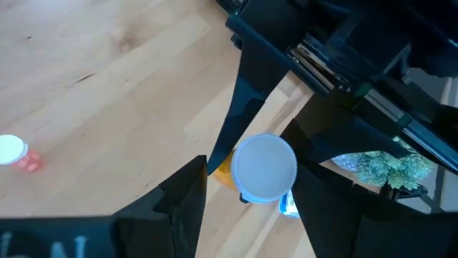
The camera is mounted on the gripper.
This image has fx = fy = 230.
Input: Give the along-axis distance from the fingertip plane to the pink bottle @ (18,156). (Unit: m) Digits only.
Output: 0.091
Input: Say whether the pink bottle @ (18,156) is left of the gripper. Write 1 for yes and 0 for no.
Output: 1
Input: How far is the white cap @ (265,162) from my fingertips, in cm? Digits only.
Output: 1.7
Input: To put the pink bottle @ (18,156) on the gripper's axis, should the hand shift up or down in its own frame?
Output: down
